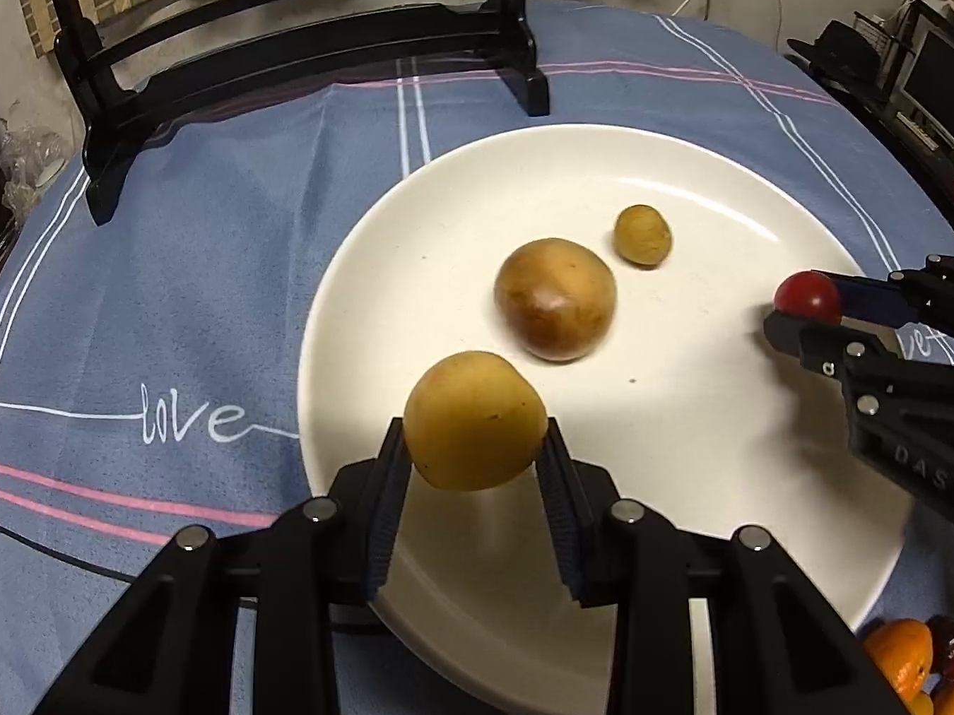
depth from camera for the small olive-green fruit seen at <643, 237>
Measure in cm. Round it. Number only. 17
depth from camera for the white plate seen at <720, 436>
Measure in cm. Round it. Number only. 14
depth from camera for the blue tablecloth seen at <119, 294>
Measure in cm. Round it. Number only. 18
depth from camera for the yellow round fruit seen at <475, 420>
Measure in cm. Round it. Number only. 10
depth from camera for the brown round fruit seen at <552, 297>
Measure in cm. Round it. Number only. 14
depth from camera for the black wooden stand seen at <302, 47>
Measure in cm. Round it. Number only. 26
